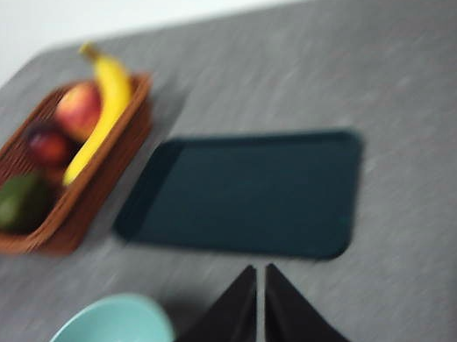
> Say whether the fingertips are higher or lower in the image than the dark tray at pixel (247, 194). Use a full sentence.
The fingertips are lower in the image.
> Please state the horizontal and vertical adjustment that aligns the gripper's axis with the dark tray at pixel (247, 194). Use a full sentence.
Aligning the claw with the dark tray at pixel (247, 194) in the tool frame takes 12 mm left and 92 mm down.
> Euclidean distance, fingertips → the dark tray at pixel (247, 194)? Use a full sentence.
The distance separating the dark tray at pixel (247, 194) from the fingertips is 299 mm.
